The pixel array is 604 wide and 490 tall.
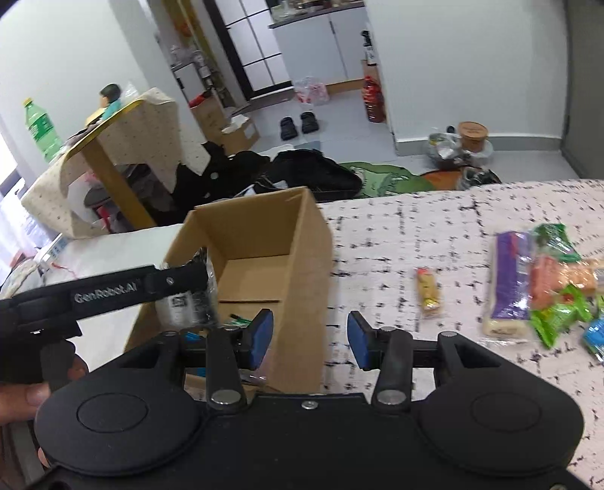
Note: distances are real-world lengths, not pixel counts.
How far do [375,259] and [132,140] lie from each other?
3.702 feet

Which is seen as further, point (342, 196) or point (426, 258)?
point (342, 196)

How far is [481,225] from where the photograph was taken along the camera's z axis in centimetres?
29.7

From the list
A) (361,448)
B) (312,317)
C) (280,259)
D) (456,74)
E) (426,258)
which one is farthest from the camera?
(456,74)

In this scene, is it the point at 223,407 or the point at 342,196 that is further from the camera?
the point at 342,196

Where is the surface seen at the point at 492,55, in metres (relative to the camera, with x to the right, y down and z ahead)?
(0.775, -0.820, 0.790)

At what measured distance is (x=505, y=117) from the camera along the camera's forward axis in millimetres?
977

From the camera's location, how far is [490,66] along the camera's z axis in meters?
0.83

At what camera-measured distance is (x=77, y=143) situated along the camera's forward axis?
18.05 inches

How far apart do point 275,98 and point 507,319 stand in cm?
287.8

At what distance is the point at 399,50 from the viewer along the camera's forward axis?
0.93m

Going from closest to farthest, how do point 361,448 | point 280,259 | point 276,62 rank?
point 361,448
point 280,259
point 276,62

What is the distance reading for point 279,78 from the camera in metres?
2.61

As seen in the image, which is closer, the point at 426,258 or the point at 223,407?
the point at 223,407

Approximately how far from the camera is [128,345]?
0.21 m

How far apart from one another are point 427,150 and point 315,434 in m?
1.24

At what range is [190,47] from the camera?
87.71 inches

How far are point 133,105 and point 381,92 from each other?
4.291 ft

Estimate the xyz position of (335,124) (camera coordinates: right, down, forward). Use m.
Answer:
(0.167, -0.809, 1.711)

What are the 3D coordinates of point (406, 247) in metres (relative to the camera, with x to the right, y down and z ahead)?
(0.114, -0.001, 0.322)

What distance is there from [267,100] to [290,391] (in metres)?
2.95

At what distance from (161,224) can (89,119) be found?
0.71m

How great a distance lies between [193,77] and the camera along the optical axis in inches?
86.98
